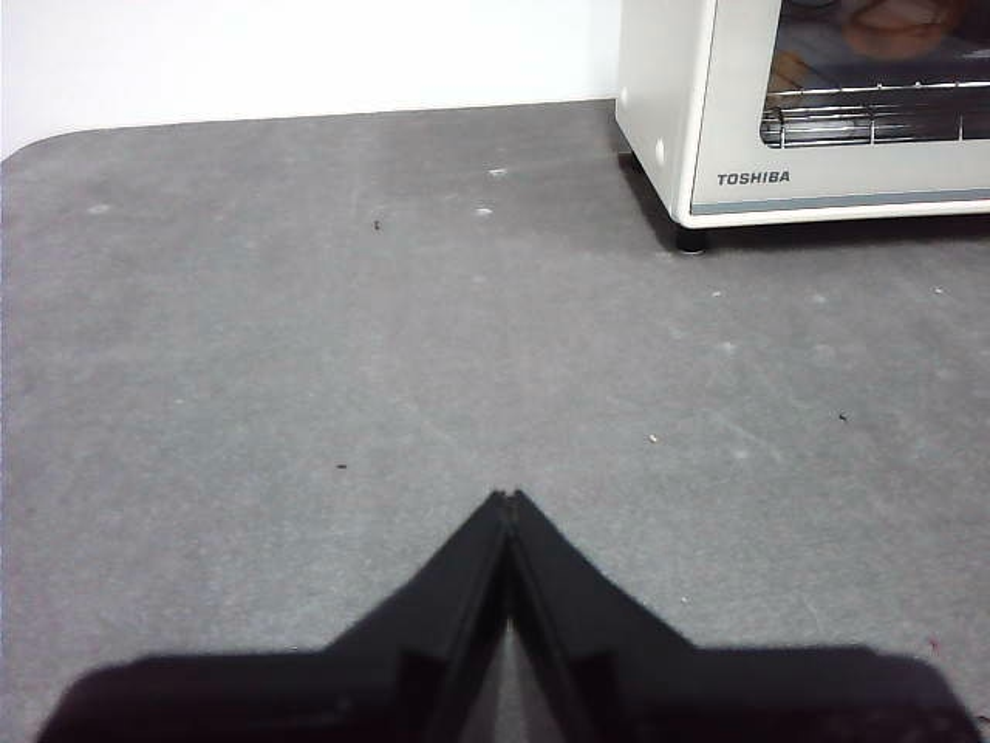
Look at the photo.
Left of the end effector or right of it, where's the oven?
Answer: right
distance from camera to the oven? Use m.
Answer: 0.373 metres
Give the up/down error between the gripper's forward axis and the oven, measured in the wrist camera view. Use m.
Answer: 0.069 metres up
